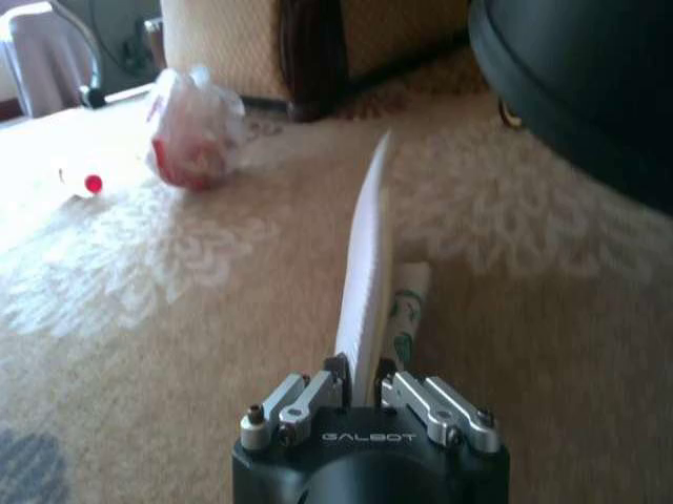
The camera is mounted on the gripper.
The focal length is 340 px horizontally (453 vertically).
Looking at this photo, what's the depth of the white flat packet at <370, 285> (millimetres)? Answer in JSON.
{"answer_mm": 214}

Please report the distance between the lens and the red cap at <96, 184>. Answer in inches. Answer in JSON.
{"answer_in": 27.8}

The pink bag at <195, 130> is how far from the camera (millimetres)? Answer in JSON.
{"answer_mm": 590}

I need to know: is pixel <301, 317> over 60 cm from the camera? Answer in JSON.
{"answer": false}

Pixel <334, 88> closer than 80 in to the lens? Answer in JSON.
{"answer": true}

